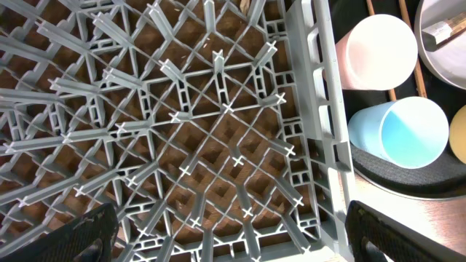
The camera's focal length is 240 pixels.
What direction, left or right, puts the gripper in line with the cup at pixel column 398, row 128?
=> right
How much more must the gripper move forward for its fingers to be level with the cup at pixel column 398, row 128? A rough figure will do.
=> 196 mm
